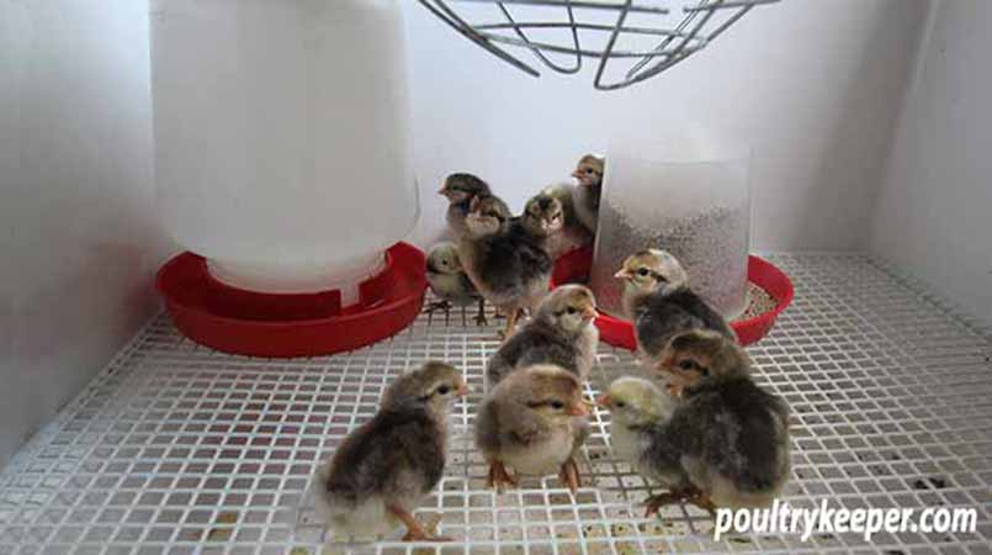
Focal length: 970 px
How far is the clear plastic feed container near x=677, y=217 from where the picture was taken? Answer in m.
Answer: 0.771 metres
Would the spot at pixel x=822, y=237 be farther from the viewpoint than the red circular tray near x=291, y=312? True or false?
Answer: True
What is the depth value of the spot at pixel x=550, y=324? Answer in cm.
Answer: 65.5 centimetres
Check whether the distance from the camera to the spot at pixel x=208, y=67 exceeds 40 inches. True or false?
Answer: False
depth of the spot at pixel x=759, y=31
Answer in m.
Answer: 0.879 metres
